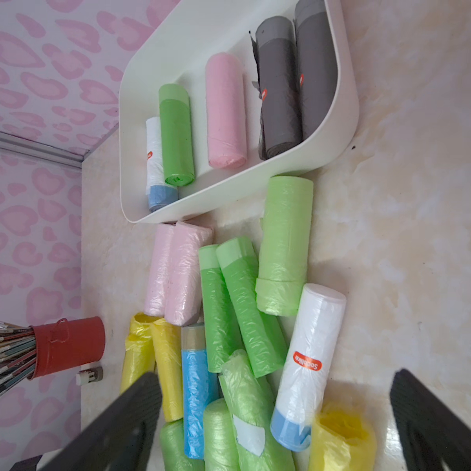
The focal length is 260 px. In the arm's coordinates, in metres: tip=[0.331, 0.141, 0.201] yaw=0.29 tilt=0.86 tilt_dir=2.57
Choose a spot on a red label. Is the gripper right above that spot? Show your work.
Red label: at (306, 362)
Spot straight below the gripper: (394, 322)
Offset right in the image ≈ -0.070 m
Offset up in the image ≈ -0.035 m
Image right, in the arm's axes = (cos(yaw), sin(yaw)) = (cos(0.29), sin(0.29)) = (0.958, 0.286)
Image up, in the arm's axes = (-sin(yaw), cos(yaw)) = (-0.286, 0.958)
Move = offset right × image right + offset up × image up = -0.070 × (0.958, 0.286) + (-0.035) × (-0.286, 0.958) = (-0.057, -0.054) m
Goal = tip + move = (0.331, 0.141) + (-0.057, -0.054) = (0.274, 0.087) m
Length of the move = √((-0.057)² + (-0.054)²) = 0.079 m
Lined up (within 0.02 m)? 0.079 ≥ 0.02, so no
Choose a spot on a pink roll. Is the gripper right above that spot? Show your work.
Pink roll: at (225, 97)
Spot straight below the gripper: (394, 322)
Offset right in the image ≈ -0.171 m
Offset up in the image ≈ 0.248 m
Image right, in the arm's axes = (cos(yaw), sin(yaw)) = (cos(0.29), sin(0.29)) = (0.958, 0.286)
Image up, in the arm's axes = (-sin(yaw), cos(yaw)) = (-0.286, 0.958)
Move = offset right × image right + offset up × image up = -0.171 × (0.958, 0.286) + 0.248 × (-0.286, 0.958) = (-0.235, 0.189) m
Goal = tip + move = (0.331, 0.141) + (-0.235, 0.189) = (0.096, 0.330) m
Length of the move = √((-0.235)² + 0.189²) = 0.302 m
Lined up (within 0.02 m)? 0.302 ≥ 0.02, so no
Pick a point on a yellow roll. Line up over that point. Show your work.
Yellow roll: at (165, 332)
Spot straight below the gripper: (394, 322)
Offset right in the image ≈ -0.301 m
Offset up in the image ≈ -0.036 m
Image right, in the arm's axes = (cos(yaw), sin(yaw)) = (cos(0.29), sin(0.29)) = (0.958, 0.286)
Image up, in the arm's axes = (-sin(yaw), cos(yaw)) = (-0.286, 0.958)
Move = offset right × image right + offset up × image up = -0.301 × (0.958, 0.286) + (-0.036) × (-0.286, 0.958) = (-0.278, -0.121) m
Goal = tip + move = (0.331, 0.141) + (-0.278, -0.121) = (0.053, 0.020) m
Length of the move = √((-0.278)² + (-0.121)²) = 0.303 m
Lined up before the move (within 0.02 m)? 0.303 ≥ 0.02, so no
